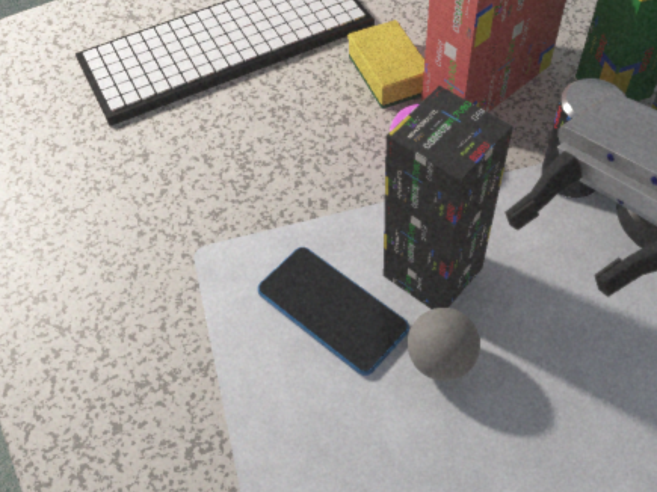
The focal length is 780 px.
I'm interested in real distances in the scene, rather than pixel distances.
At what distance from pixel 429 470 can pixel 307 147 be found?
0.39m

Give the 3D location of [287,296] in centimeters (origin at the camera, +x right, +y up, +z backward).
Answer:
(-4.0, -5.0, -78.1)

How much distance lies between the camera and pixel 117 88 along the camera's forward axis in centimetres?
94.5

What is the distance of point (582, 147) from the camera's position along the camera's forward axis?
46.0 centimetres

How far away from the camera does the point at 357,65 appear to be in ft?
3.14

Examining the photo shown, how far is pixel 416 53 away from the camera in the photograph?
922 mm

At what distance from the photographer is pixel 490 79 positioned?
0.86 metres

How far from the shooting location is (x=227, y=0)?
1.03 m

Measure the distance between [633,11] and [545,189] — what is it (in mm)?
433

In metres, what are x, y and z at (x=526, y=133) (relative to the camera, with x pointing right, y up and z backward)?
(0.230, 0.131, -0.895)

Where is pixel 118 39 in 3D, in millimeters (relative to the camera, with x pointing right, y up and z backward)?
(-265, 261, -992)

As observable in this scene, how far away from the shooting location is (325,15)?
1.00m

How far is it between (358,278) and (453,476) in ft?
0.71

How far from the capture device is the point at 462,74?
82.6 cm

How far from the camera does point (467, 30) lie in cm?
77.7

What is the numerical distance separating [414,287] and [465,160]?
0.20 metres
